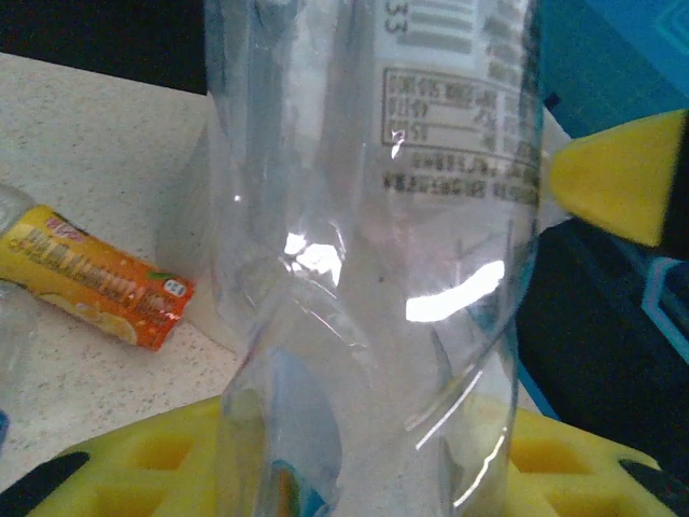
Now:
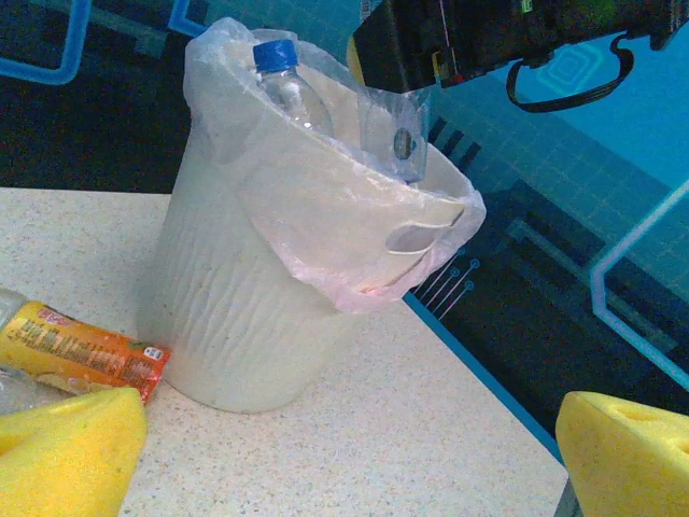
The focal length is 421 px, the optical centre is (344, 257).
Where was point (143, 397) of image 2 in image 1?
[160, 338]
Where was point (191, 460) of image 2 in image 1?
hidden
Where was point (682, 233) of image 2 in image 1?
out of view
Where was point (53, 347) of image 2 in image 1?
[61, 265]
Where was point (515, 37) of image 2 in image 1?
out of view
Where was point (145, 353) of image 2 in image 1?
[166, 287]
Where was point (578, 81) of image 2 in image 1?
out of view
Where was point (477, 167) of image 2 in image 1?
hidden
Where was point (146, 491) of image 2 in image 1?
hidden
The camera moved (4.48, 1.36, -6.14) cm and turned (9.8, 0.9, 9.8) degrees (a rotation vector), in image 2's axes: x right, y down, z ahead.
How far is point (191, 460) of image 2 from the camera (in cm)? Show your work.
In image 1: hidden, so can't triangulate
Estimated depth ≈ 37.2 cm
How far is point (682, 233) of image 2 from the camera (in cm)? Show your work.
In image 1: out of view, so can't triangulate
Estimated depth ≈ 58.9 cm
